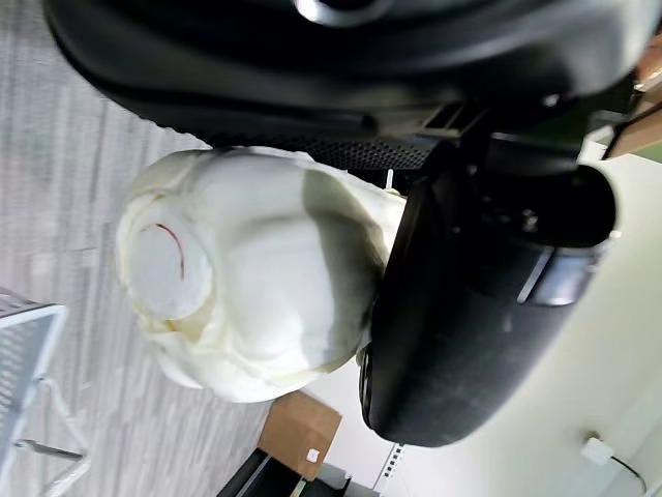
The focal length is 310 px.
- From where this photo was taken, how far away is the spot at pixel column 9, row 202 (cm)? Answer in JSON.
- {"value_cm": 63.1}
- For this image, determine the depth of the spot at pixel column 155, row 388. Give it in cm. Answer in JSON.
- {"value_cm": 131.3}
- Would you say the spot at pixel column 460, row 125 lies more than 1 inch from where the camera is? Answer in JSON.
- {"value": true}
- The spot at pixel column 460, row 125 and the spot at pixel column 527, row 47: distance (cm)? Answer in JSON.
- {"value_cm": 2.7}
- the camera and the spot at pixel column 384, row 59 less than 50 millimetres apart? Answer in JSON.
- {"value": false}
